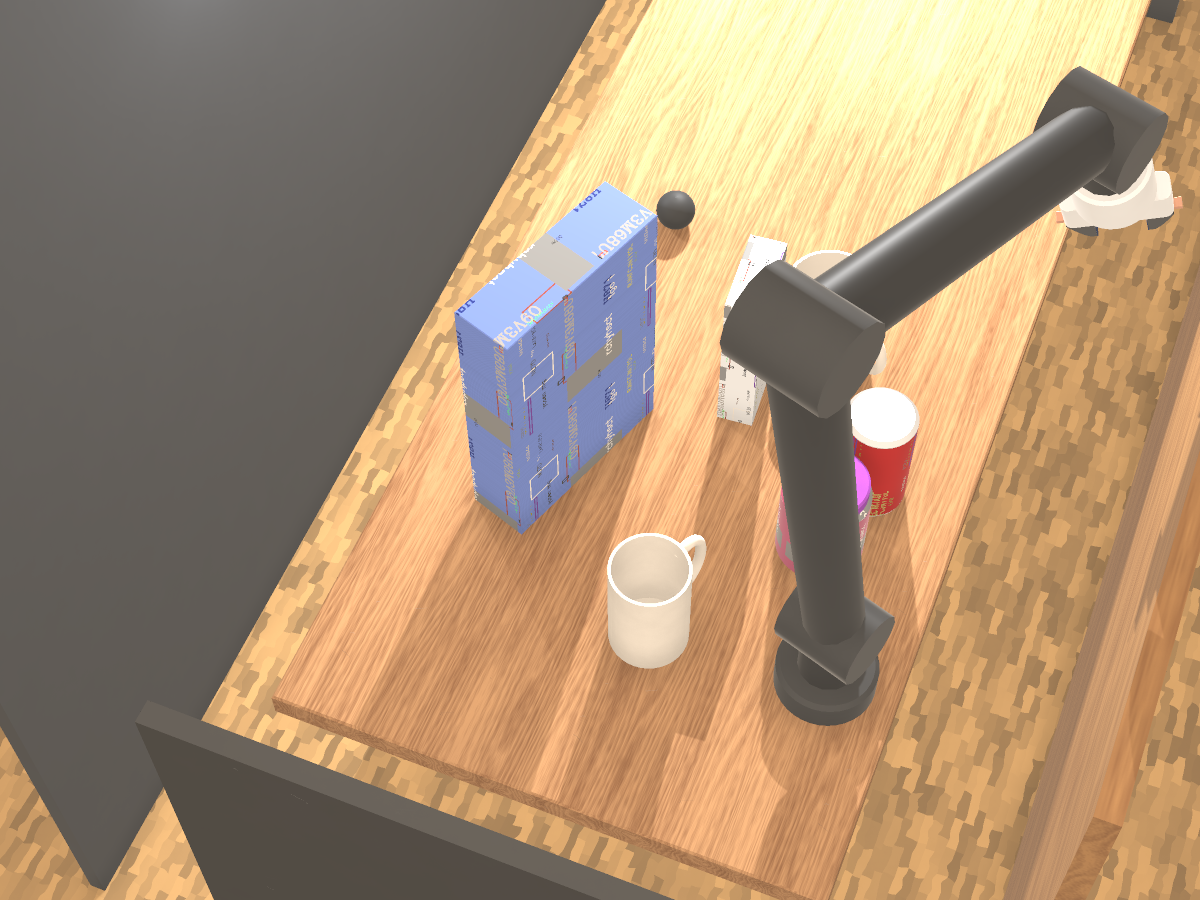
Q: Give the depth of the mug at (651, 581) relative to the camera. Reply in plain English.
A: Its depth is about 6.0 ft.
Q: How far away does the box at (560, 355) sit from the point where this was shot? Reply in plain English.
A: About 5.7 ft.
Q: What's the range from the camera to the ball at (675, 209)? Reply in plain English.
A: Looks like 6.8 ft.
